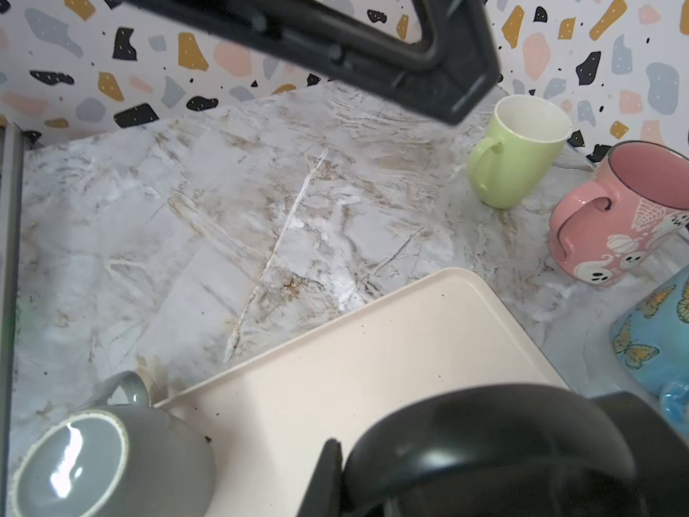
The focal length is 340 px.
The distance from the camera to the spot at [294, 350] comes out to 12.4 in.
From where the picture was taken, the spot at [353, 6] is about 23.1 in away.
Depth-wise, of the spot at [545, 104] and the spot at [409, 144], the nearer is the spot at [545, 104].
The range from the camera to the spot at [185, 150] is 18.8 in.
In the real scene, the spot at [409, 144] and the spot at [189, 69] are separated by 14.1 in, point to point.
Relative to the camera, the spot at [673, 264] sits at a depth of 15.0 in.
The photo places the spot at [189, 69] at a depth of 21.5 in.
